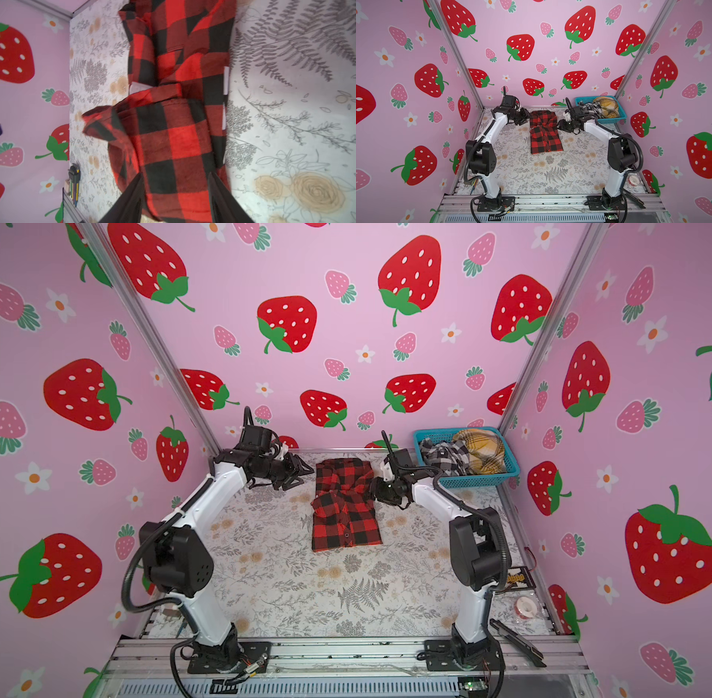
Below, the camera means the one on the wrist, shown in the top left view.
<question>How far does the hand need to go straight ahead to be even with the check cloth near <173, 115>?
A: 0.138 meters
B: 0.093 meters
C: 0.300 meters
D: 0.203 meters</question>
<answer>B: 0.093 meters</answer>
